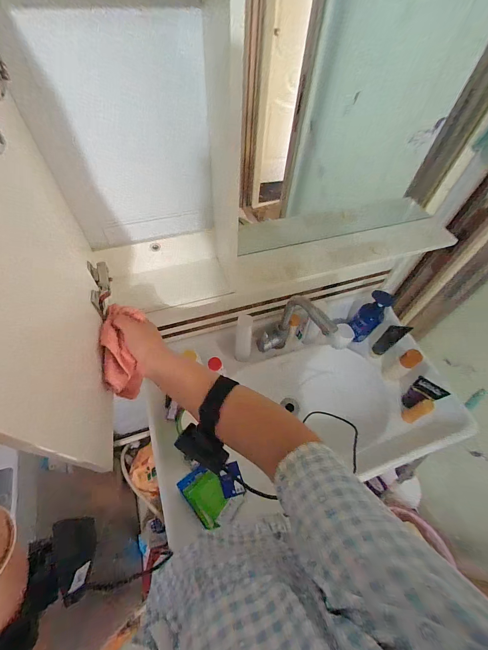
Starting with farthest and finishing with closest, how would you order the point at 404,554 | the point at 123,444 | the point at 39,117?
the point at 123,444 > the point at 39,117 > the point at 404,554

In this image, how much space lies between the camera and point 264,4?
160.4 centimetres

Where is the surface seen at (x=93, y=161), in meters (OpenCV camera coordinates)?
(-0.201, -0.219, 0.371)

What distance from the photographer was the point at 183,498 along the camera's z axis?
2.028 ft

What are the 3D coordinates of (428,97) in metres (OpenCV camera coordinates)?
(0.515, -0.636, 0.776)

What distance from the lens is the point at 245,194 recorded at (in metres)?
2.516

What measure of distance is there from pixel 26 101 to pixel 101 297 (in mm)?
233

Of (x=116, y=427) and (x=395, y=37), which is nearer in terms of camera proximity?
(x=395, y=37)

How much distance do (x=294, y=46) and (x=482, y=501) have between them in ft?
8.656

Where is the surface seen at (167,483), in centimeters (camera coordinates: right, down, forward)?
(-17.4, 35.7, 62.6)

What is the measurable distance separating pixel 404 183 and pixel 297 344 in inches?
24.45

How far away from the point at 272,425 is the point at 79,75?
1.484 feet

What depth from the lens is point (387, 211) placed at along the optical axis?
0.973 metres

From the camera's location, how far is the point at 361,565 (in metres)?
0.188

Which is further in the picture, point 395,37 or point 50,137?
point 395,37

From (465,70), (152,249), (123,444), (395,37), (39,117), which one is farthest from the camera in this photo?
(123,444)

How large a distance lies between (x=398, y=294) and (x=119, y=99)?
110.1 cm

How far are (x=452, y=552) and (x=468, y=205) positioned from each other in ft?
4.002

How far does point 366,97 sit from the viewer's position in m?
0.973

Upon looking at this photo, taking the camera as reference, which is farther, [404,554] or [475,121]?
[475,121]

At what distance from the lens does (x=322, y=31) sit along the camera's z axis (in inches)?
41.82

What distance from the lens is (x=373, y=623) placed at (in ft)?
0.541

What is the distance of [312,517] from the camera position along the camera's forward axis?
0.764ft
